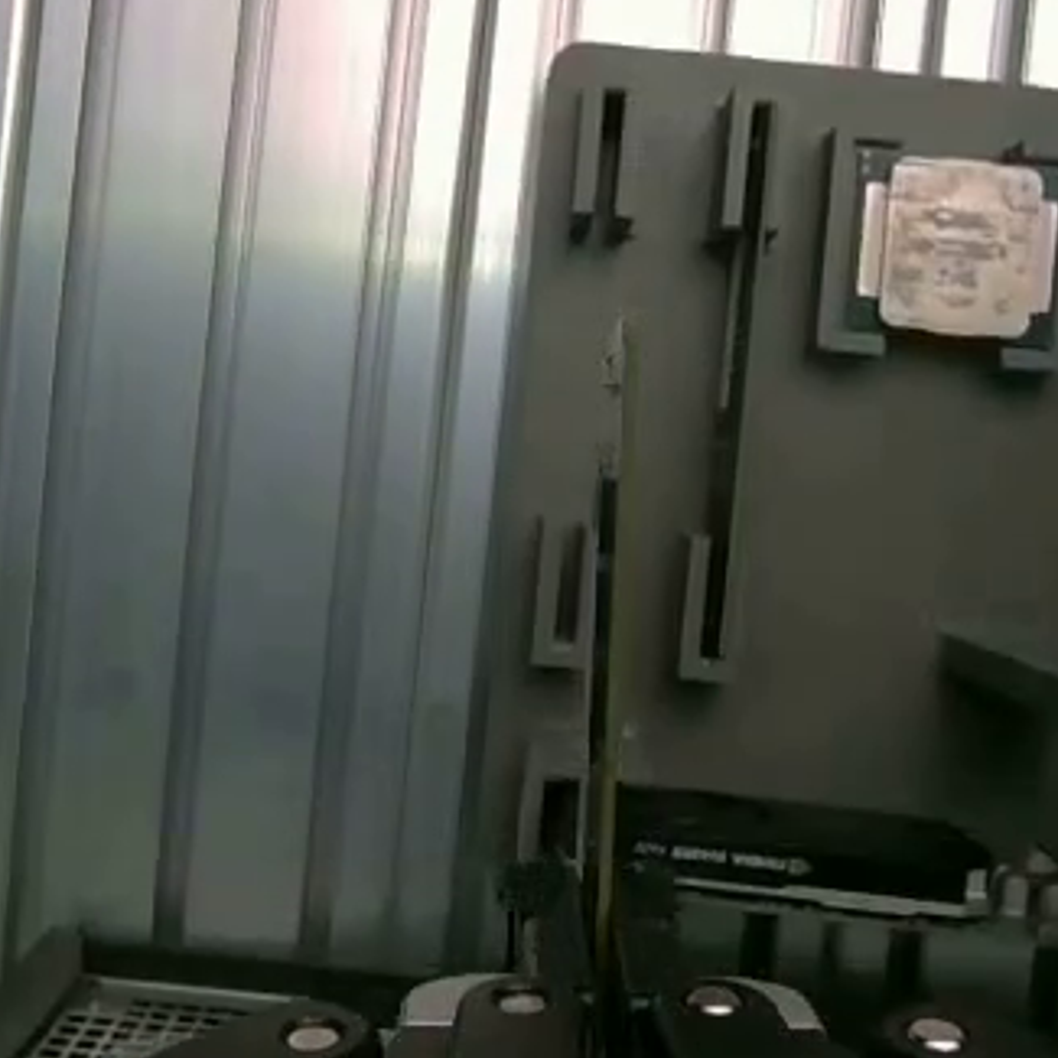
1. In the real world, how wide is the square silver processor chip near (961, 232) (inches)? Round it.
2 inches
